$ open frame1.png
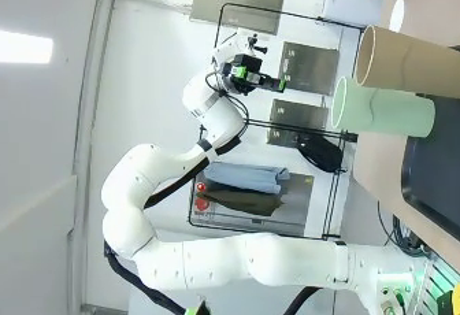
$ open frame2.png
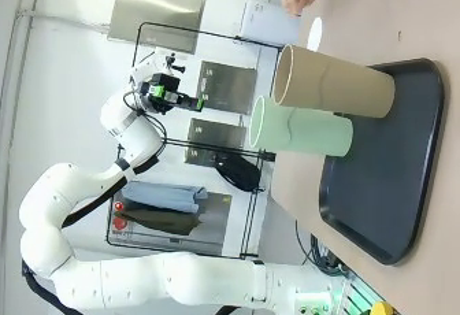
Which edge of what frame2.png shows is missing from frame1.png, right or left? Right.
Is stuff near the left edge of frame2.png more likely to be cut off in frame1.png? No.
